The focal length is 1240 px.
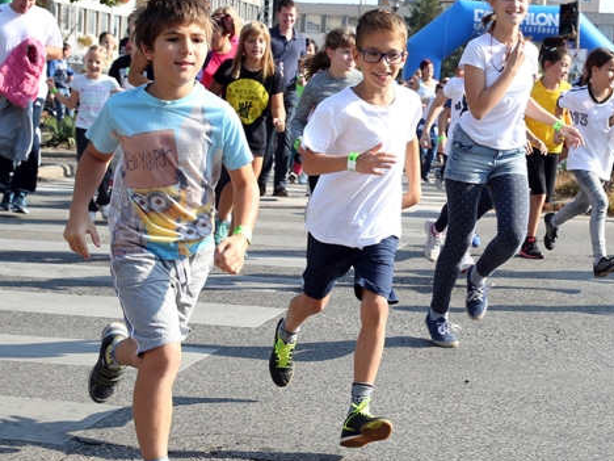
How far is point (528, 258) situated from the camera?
33.1 feet

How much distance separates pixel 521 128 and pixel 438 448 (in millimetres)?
2583

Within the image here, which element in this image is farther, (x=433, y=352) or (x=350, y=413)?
(x=433, y=352)

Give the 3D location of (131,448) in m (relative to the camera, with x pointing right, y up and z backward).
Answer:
(-0.62, -0.77, -4.38)

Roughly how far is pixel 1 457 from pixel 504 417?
78.7 inches

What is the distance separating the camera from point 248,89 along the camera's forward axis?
9078 millimetres

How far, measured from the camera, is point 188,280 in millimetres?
4044

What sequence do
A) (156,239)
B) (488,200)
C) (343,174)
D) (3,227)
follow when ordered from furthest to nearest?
(3,227), (488,200), (343,174), (156,239)

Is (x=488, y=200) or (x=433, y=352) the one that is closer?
(x=433, y=352)

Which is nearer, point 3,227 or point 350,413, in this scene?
point 350,413

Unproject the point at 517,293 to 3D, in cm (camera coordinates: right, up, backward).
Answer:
(141, -42, -834)

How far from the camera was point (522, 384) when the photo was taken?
562 centimetres

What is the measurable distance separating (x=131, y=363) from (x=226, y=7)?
5.08 metres

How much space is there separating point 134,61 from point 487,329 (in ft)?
9.19

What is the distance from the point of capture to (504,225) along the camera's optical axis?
21.3 feet

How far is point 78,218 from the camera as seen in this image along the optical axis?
4079 mm

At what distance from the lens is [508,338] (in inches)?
266

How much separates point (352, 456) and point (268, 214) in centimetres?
825

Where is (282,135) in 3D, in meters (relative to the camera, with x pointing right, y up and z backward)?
(-0.28, 1.11, -14.46)

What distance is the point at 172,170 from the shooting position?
401 cm

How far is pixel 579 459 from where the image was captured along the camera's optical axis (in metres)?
4.43

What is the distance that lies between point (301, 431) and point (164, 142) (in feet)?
4.31

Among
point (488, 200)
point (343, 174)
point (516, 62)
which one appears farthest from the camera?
point (488, 200)
